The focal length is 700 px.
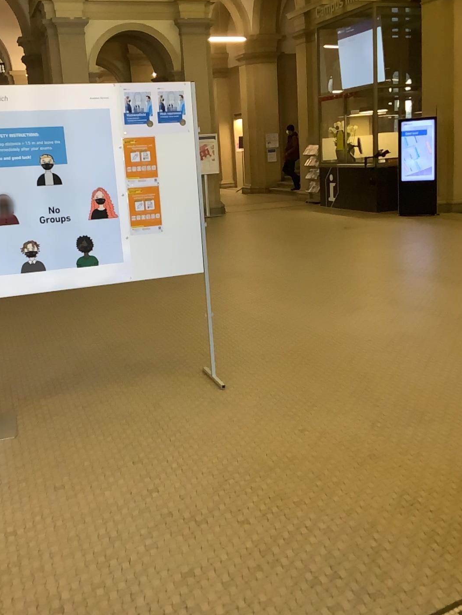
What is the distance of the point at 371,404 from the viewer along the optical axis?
403 cm

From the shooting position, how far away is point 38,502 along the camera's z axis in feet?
10.3

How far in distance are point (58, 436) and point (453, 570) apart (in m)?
2.19

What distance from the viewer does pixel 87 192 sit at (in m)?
4.13

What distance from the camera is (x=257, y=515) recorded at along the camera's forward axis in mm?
2932

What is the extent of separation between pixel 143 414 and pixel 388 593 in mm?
2013

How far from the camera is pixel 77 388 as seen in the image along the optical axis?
455cm

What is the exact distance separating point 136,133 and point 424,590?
9.64ft

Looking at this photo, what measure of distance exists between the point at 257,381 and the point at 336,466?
4.02ft

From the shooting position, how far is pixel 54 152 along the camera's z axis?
13.1 ft

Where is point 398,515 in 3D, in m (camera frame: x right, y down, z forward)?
(0.68, 0.84, 2.87)

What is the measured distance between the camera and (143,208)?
14.0 ft

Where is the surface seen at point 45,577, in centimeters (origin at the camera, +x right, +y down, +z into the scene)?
(-68, 99, 259)

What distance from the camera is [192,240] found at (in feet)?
14.5

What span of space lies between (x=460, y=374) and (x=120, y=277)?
221 cm

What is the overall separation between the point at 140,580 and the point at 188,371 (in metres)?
2.24

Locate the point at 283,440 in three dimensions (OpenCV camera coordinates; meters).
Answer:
(0.27, 0.69, 3.63)

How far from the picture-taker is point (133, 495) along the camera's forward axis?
3.15 meters
